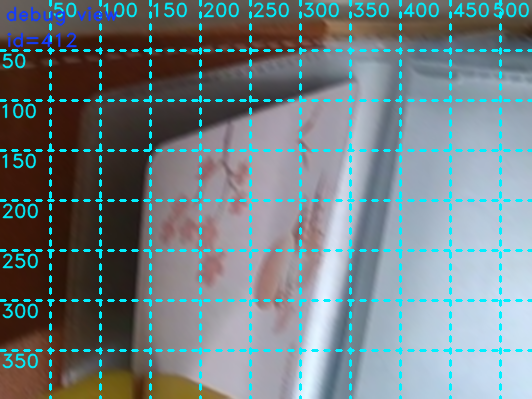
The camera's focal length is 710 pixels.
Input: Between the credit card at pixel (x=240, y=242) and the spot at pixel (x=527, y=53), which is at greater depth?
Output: My answer is the spot at pixel (x=527, y=53).
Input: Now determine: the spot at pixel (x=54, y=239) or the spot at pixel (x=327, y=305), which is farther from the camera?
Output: The spot at pixel (x=327, y=305) is the farther one.
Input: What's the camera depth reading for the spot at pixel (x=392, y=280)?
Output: It's about 137 mm away.
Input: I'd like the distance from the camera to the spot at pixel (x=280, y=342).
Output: Around 125 mm.
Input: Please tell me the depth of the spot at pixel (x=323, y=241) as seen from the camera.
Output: 127 mm, roughly.
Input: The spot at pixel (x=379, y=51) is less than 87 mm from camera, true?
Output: No
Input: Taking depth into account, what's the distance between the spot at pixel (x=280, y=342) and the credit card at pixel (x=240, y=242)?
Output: About 30 mm.
